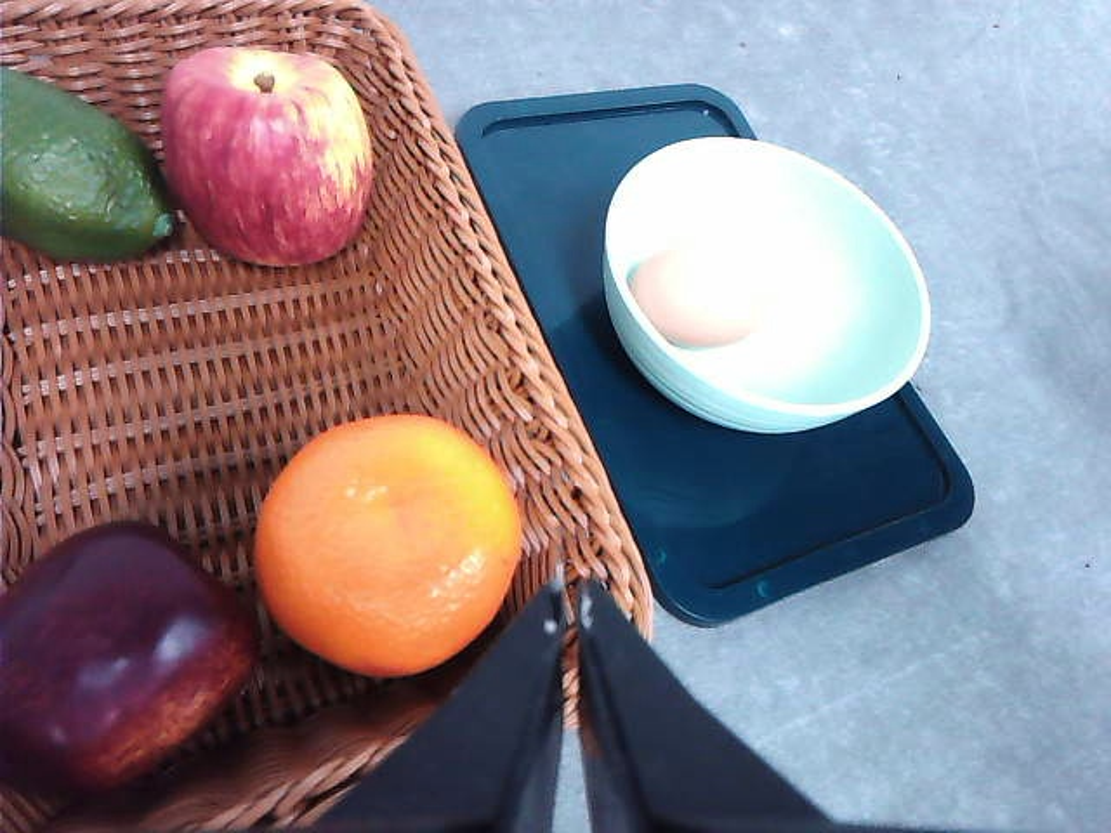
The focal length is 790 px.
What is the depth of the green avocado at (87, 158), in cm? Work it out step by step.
True size: about 5.3 cm
Endpoints: (87, 103), (87, 261)
Size in the image = 261 - 103 = 158 px
Depth = focal length * true size / size in the image = 790 * 5.3 / 158 = 26.5 cm
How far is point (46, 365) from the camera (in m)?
0.272
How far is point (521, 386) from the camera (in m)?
0.267
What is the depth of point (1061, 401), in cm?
40.9
